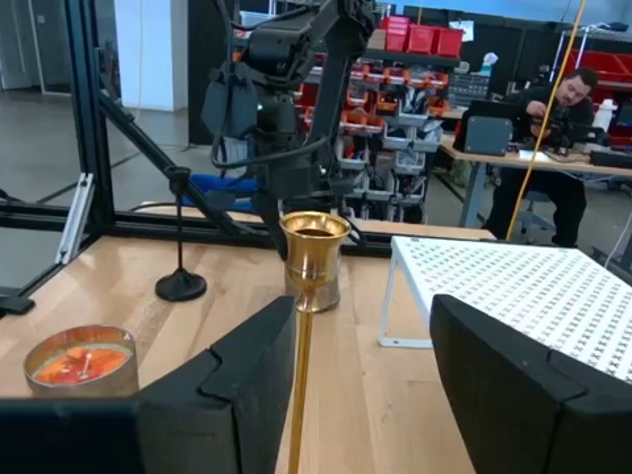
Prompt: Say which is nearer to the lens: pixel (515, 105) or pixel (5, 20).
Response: pixel (515, 105)

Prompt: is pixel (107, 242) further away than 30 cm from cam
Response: yep

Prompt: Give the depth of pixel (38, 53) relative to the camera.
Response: about 525 cm

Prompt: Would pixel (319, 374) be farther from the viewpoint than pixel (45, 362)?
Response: yep

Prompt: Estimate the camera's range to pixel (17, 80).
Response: about 525 cm

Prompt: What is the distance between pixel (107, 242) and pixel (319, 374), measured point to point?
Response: about 45 cm

